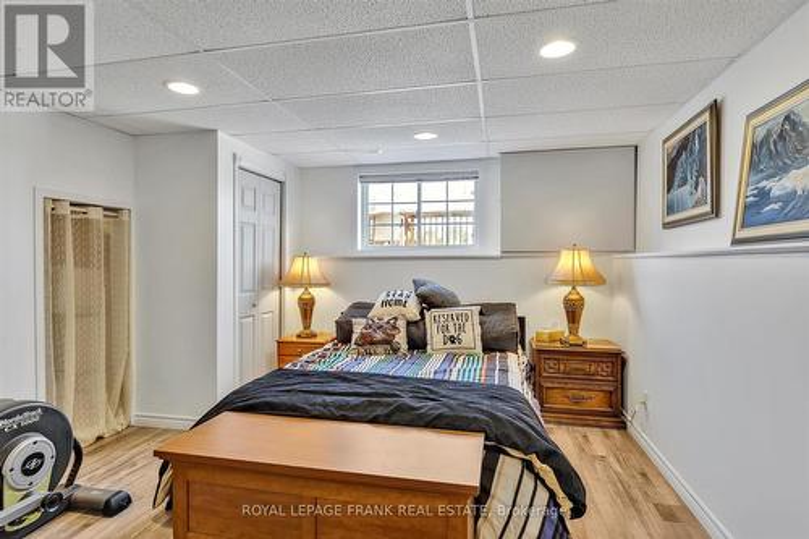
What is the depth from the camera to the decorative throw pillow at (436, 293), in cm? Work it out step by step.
Opposite edges: (415, 293), (456, 293)
Physical span across the view: about 33.9 cm
Span in pixels = 456 - 415 = 41 px
Focal length: about 430 px
Distance = focal length * physical span / span in pixels = 430 * 33.9 / 41 = 355.5 cm
